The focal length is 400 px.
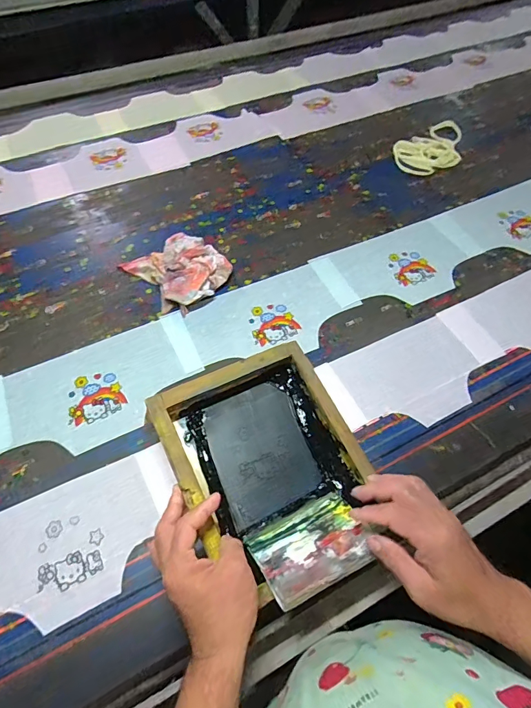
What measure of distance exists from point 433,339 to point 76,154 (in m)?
0.84

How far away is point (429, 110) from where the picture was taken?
1.01m

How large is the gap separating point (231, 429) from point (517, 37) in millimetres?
1530

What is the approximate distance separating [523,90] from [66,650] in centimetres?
158.3

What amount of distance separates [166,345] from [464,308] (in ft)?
1.68

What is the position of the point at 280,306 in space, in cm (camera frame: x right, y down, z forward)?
(2.5, -8.1, 68.1)

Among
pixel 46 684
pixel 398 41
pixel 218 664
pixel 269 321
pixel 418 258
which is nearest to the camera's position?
pixel 218 664

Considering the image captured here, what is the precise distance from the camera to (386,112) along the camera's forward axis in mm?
1008

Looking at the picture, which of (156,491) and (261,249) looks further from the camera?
(261,249)

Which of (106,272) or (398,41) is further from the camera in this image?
(398,41)

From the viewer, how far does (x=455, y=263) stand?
737mm

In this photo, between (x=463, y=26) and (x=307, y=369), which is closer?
(x=307, y=369)

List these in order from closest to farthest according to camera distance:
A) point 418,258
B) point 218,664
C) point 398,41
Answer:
point 218,664, point 418,258, point 398,41

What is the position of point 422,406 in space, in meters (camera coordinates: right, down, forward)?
(0.235, 0.078, 0.597)

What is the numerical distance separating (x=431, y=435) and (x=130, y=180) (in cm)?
77.1

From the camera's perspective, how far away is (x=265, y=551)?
1.476ft

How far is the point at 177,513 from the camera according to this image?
45.4 centimetres

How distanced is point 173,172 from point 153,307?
1.218 ft

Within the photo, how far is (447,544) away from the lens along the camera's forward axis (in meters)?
0.38

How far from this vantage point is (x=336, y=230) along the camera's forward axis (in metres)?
0.79

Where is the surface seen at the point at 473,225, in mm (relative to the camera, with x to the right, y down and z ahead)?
(412, -253, 790)

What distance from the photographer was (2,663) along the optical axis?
42.5 centimetres

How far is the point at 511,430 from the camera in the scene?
1.957 ft
